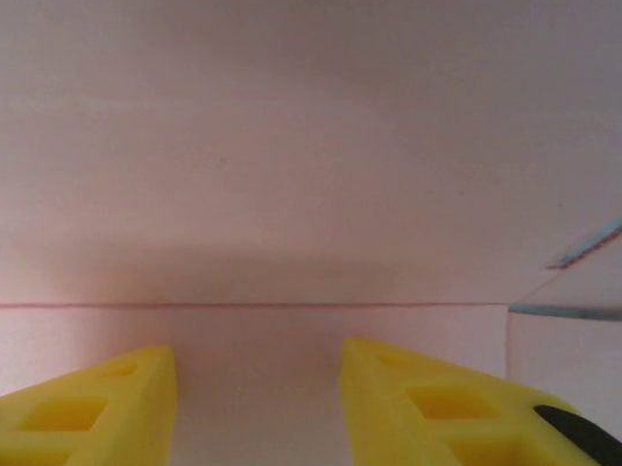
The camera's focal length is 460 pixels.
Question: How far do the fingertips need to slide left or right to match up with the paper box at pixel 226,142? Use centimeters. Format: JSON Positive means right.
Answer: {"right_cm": -0.4}

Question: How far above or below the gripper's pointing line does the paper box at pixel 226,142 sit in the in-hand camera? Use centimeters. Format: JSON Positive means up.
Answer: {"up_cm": 5.3}

